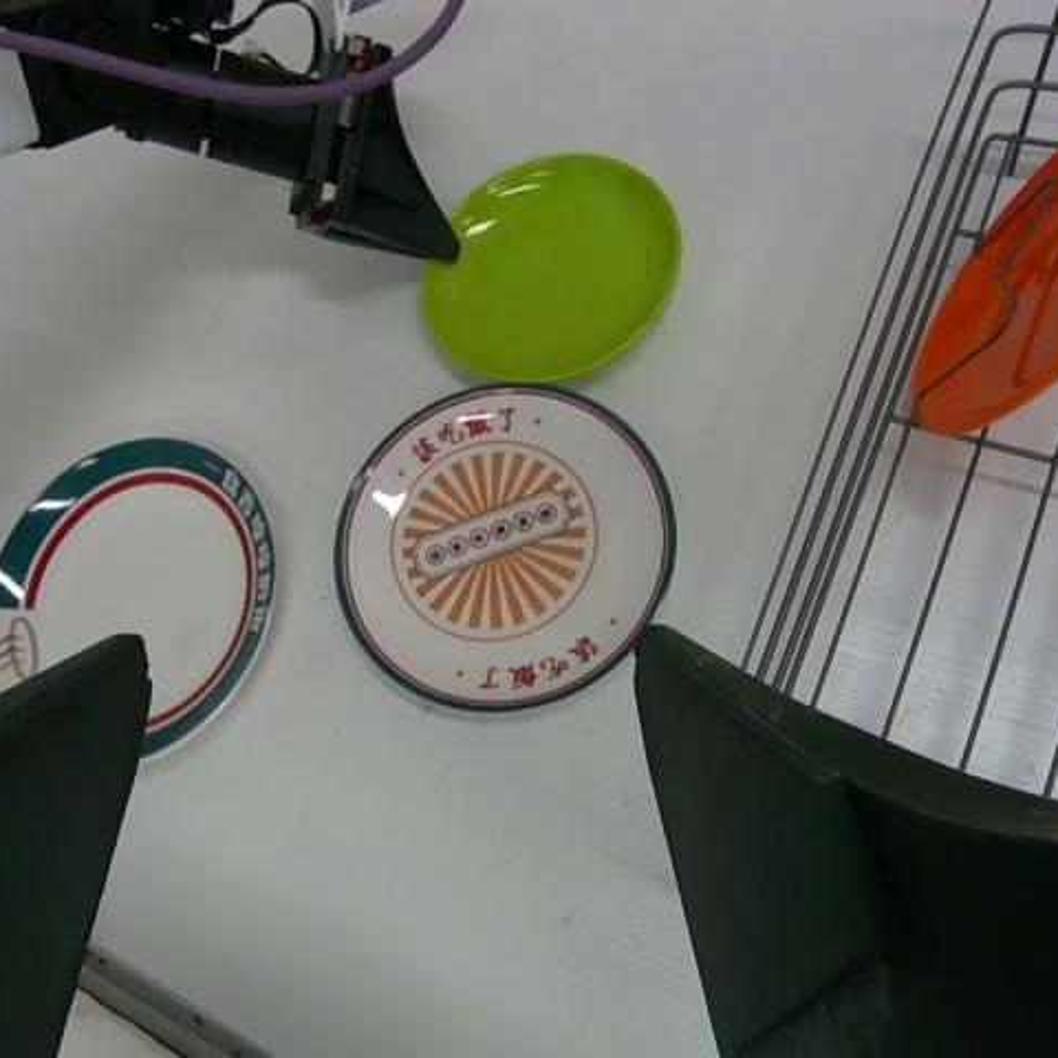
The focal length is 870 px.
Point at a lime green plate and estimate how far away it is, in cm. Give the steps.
Location: (565, 270)
Edge pixels: (495, 379), (614, 160)
Span in the image = sqrt((614 - 495)**2 + (379 - 160)**2) = 249 px
True span ~ 15.1 cm
Depth = focal length * true span / span in the image = 870 * 15.1 / 249 = 52.8 cm
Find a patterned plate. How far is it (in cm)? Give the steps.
Location: (508, 527)
Edge pixels: (336, 548), (673, 548)
Span in the image = 673 - 336 = 337 px
True span ~ 17.8 cm
Depth = focal length * true span / span in the image = 870 * 17.8 / 337 = 46.0 cm
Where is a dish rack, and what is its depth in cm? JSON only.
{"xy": [942, 611], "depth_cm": 39.1}
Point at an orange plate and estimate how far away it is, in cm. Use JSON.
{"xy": [1030, 303], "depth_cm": 35.3}
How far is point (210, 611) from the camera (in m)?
0.50
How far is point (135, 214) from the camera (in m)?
0.63
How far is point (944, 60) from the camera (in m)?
0.48
